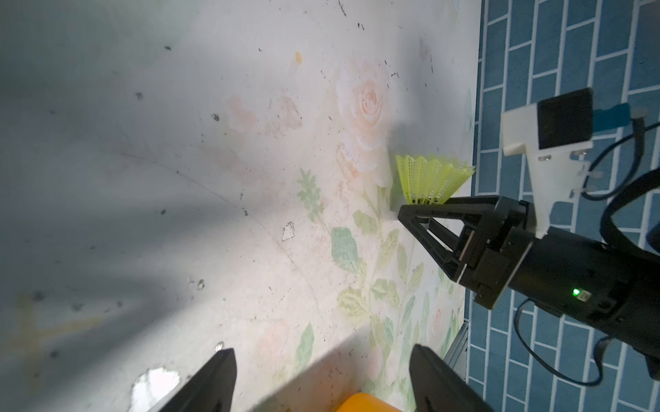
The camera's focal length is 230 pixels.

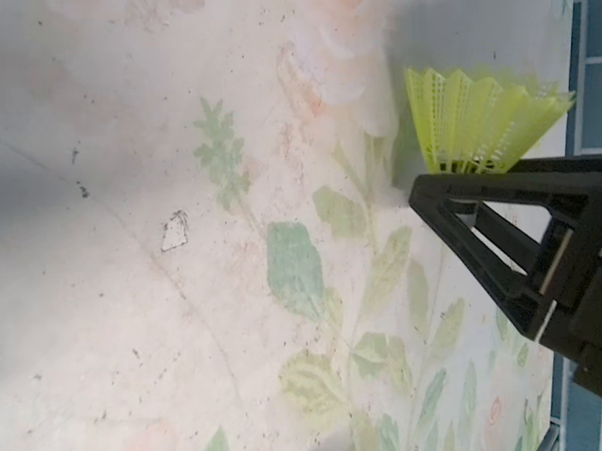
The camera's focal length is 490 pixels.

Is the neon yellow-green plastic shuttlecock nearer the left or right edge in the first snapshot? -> right
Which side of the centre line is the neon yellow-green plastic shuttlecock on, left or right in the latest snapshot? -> right
